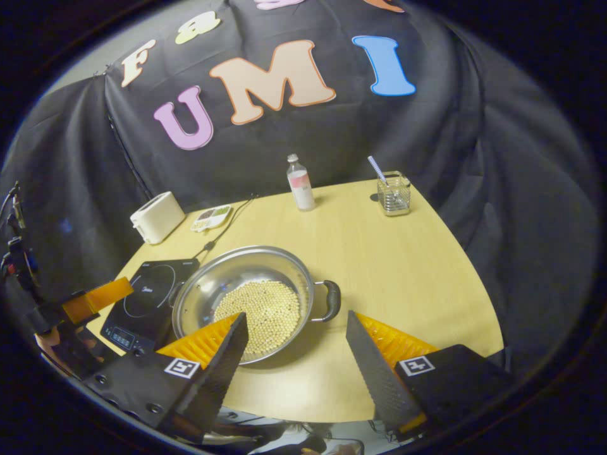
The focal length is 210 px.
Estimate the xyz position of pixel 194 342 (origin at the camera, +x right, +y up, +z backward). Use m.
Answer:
(-0.061, -0.072, -0.085)

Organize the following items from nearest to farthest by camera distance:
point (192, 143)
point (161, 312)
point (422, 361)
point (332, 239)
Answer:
point (422, 361), point (161, 312), point (332, 239), point (192, 143)

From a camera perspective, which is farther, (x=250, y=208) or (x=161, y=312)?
(x=250, y=208)

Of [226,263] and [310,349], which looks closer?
[310,349]

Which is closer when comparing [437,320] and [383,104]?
[437,320]

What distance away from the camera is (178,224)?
2.497 feet

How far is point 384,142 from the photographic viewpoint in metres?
0.608

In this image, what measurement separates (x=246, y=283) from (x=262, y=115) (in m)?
0.592

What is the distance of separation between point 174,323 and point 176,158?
756mm

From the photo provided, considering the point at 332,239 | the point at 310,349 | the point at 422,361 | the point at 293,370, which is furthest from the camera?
the point at 332,239

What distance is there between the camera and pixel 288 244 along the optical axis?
493 millimetres

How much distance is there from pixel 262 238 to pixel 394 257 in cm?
33.7

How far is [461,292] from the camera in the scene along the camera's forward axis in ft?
0.850

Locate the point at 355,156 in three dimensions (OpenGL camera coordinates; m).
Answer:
(0.182, 0.281, -0.658)

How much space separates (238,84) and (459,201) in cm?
100.7

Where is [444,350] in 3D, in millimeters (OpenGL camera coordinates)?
(70, -67, -63)

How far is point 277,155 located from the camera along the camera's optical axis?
2.239 feet

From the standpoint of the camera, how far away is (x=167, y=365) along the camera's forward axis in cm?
5.2

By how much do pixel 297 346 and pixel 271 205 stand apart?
0.545 m

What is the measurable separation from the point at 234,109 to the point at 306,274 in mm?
655

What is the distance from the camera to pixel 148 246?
666 millimetres

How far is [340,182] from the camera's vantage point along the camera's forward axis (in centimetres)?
73.2

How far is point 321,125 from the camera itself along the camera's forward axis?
59.8 centimetres
